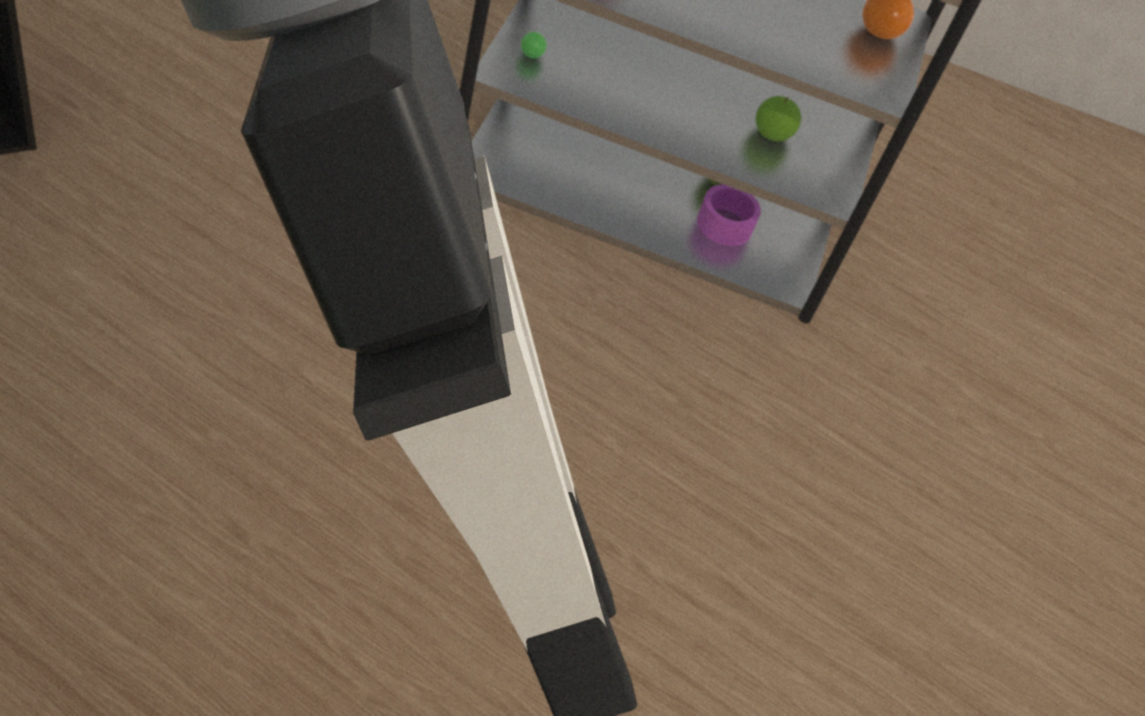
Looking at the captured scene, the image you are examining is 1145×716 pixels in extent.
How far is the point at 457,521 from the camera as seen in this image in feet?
0.773

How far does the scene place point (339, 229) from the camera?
0.592ft

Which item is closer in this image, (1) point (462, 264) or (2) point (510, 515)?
(1) point (462, 264)

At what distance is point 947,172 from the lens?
2390mm

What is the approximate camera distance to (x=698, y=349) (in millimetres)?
1977

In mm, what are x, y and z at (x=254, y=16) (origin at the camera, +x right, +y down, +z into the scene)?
(-48, -52, 194)

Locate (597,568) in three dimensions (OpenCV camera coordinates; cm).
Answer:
(0.6, 4.8, 29.2)

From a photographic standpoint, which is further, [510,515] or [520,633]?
[520,633]

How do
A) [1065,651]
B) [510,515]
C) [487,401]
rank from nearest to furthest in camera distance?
[487,401]
[510,515]
[1065,651]

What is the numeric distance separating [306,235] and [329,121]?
0.057 feet

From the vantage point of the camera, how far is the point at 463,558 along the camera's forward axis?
1.661 meters

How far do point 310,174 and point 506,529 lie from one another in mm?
89

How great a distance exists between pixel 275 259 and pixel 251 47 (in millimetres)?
494

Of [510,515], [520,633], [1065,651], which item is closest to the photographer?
[510,515]

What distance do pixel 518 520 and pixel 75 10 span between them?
2.195 m

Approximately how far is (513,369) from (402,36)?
2.18 inches

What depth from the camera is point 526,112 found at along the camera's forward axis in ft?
7.288

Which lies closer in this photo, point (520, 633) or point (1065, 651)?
point (520, 633)

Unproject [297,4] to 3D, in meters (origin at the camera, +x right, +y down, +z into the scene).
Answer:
(-0.041, -0.053, 0.192)

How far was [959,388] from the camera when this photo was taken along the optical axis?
6.693 feet

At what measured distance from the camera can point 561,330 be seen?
76.52 inches

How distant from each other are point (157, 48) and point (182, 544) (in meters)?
0.963

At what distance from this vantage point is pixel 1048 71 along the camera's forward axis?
2571 millimetres
